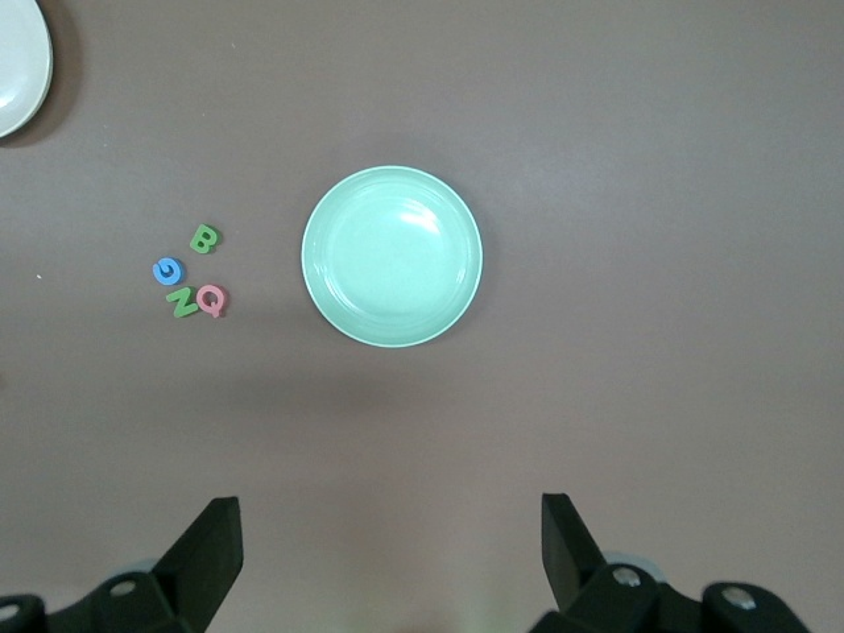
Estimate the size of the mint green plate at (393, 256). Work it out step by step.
True size ≈ 19.8 cm
Edges: (392, 166), (392, 347)
Size in the image = 347 - 166 = 181 px
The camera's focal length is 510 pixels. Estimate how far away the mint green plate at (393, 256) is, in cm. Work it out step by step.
Depth = focal length · true size / size in the image = 510 · 19.8 / 181 = 55.8 cm
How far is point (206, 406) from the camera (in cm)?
62.0
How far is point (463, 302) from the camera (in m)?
0.568
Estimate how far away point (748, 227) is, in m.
0.567
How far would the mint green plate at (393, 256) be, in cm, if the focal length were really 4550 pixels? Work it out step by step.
Depth = focal length · true size / size in the image = 4550 · 19.8 / 181 = 497.7 cm
